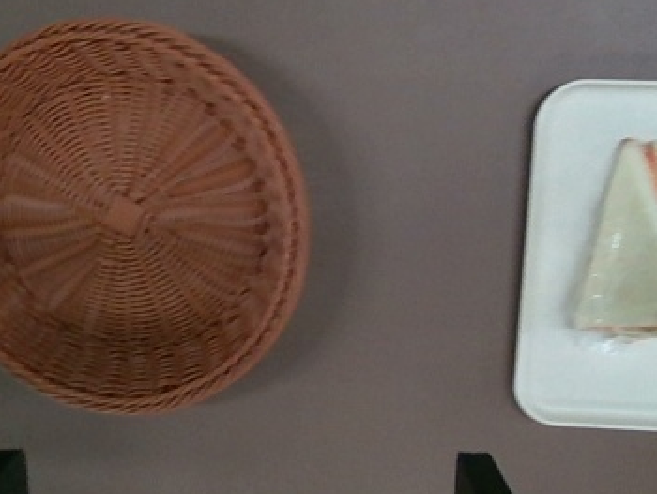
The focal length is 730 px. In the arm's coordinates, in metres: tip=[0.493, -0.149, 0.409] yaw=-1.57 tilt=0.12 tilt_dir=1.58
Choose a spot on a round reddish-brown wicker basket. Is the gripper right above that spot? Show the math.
Round reddish-brown wicker basket: pixel (115, 205)
Going straight down, the gripper lands at: (347, 209)
Error right in the image: about -0.179 m
Error up in the image: about 0.003 m
Image right, in the arm's axes = (cos(yaw), sin(yaw)) = (cos(-1.57), sin(-1.57)) = (0.001, -1.000)
Image up, in the arm's axes = (-sin(yaw), cos(yaw)) = (1.000, 0.001)
Move = error right * image right + error up * image up = -0.179 * (0.001, -1.000) + 0.003 * (1.000, 0.001) = (0.003, 0.179) m
Goal = tip + move = (0.493, -0.149) + (0.003, 0.179) = (0.496, 0.030) m
Distance to move = sqrt(0.003^2 + 0.179^2) = 0.179 m
Lined up (within 0.02 m)? 0.179 >= 0.02, so no
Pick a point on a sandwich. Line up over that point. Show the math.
Sandwich: pixel (654, 277)
Going straight down, the gripper lands at: (347, 209)
Error right in the image: about 0.203 m
Error up in the image: about -0.031 m
Image right, in the arm's axes = (cos(yaw), sin(yaw)) = (cos(-1.57), sin(-1.57)) = (0.001, -1.000)
Image up, in the arm's axes = (-sin(yaw), cos(yaw)) = (1.000, 0.001)
Move = error right * image right + error up * image up = 0.203 * (0.001, -1.000) + (-0.031) * (1.000, 0.001) = (-0.031, -0.203) m
Goal = tip + move = (0.493, -0.149) + (-0.031, -0.203) = (0.462, -0.352) m
Distance to move = sqrt((-0.031)^2 + (-0.203)^2) = 0.205 m
Lined up already (within 0.02 m)? 0.205 >= 0.02, so no
